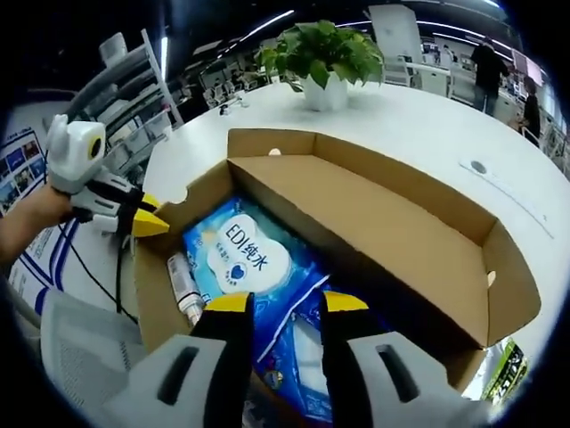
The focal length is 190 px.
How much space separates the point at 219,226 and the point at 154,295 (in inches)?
4.64

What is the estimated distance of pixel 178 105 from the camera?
2.041m

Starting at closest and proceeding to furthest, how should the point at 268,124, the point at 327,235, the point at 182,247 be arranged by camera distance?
the point at 327,235
the point at 182,247
the point at 268,124

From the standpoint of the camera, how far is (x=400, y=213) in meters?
0.153

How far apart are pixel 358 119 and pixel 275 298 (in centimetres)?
46.8

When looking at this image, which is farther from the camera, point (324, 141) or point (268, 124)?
point (268, 124)

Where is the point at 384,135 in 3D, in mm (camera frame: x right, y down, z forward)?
(213, -163, 342)

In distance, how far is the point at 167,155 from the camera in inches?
27.64

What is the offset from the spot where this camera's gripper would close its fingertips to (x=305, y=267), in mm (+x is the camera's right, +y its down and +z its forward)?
(4, -11, 15)

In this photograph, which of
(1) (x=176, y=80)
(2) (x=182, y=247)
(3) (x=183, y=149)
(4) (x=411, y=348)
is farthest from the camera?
(1) (x=176, y=80)

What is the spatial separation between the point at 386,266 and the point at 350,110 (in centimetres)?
54.0

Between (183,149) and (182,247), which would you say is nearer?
(182,247)

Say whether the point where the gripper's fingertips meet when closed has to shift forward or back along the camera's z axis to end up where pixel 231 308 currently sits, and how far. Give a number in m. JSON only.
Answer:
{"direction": "back", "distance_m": 0.043}

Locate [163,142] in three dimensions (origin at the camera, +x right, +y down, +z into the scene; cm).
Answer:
(-84.5, -47.4, 103.7)

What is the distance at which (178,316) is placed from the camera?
14.7 centimetres

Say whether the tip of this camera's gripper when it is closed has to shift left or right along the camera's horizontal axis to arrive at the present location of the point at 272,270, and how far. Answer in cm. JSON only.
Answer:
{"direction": "left", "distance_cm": 2.3}

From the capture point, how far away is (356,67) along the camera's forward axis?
0.371m

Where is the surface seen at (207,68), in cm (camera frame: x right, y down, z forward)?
(-247.6, -449.5, 427.0)

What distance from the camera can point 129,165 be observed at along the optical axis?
1.568m

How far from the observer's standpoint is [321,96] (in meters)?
0.480

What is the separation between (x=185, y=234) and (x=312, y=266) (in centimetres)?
17.3

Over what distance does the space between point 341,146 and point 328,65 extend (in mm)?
294

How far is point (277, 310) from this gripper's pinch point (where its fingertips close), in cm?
2.7

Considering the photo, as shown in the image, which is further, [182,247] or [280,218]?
[182,247]

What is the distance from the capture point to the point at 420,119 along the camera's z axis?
36.4 cm

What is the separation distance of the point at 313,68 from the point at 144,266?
0.488 m

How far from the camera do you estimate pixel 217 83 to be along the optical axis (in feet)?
15.204
